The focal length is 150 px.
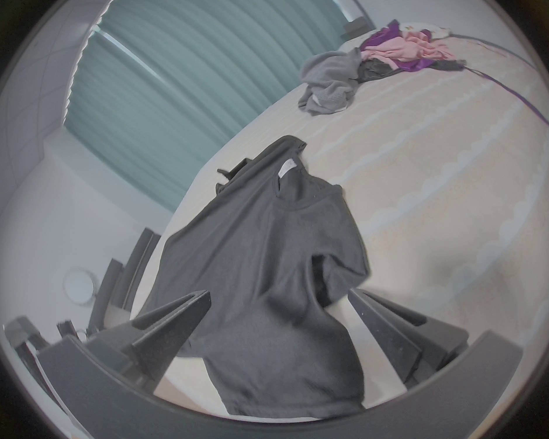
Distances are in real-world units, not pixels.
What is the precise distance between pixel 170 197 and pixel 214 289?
245.4cm

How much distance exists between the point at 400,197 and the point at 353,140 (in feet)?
0.400

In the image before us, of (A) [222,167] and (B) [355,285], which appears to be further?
(A) [222,167]

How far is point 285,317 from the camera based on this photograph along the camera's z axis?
0.375 feet

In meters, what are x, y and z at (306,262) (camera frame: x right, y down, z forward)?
(0.028, 0.038, 0.131)

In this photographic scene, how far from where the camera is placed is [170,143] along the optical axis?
1450 millimetres

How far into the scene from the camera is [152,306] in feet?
1.137

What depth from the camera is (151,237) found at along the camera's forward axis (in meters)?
1.859

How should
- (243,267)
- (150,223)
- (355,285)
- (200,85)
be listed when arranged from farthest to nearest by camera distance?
(150,223) → (200,85) → (243,267) → (355,285)

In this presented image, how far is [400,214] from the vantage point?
105mm

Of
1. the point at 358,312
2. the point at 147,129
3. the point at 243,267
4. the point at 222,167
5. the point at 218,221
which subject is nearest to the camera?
the point at 358,312

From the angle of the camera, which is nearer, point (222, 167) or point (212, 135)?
point (222, 167)

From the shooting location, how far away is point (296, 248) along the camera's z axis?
5.96 inches

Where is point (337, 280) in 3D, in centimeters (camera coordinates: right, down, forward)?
(4.9, 4.8, 10.8)

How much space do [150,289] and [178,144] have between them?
1.660 metres

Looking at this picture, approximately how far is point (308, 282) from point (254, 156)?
393 mm

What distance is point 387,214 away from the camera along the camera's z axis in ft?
0.369

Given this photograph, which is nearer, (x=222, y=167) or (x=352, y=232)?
(x=352, y=232)

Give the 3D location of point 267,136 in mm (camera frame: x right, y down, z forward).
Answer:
(-25, -276, 466)

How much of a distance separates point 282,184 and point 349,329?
7.33 inches

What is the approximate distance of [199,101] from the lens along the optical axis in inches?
45.42

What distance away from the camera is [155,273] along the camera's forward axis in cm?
49.6

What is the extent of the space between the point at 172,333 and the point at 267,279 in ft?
0.351
